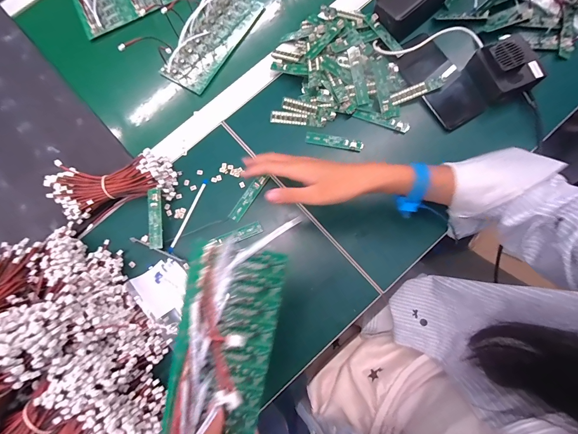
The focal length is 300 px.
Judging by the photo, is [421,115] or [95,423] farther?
[421,115]

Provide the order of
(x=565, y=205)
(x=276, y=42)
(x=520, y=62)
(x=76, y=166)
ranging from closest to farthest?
(x=565, y=205) < (x=520, y=62) < (x=76, y=166) < (x=276, y=42)

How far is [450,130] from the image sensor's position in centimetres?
43.2

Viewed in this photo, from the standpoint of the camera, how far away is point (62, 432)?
0.330 m

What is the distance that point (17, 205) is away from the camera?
1.498 ft

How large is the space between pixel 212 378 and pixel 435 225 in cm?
32.2

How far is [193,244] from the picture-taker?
0.431m

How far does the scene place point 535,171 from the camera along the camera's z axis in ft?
1.071

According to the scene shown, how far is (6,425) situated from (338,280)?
0.401 m

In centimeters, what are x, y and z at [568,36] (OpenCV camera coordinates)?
(40.1, -26.0, 42.9)

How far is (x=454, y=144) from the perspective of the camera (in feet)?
1.420

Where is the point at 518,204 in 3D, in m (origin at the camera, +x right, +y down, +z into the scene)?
(0.245, -0.014, 0.320)

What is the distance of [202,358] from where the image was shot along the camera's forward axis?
0.901ft

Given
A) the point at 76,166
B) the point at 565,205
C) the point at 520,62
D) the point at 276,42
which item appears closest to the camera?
the point at 565,205

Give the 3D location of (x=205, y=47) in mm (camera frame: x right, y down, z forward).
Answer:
(-139, -281, 493)

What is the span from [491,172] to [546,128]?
169 mm

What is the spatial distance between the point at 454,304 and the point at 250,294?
287 millimetres

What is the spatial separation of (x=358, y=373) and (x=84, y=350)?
37.9cm

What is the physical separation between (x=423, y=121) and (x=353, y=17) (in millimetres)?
195

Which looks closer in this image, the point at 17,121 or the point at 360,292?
the point at 360,292

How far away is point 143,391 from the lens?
36.5 centimetres

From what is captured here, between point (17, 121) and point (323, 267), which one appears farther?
point (17, 121)

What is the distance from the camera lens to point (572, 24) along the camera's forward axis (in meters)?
0.432
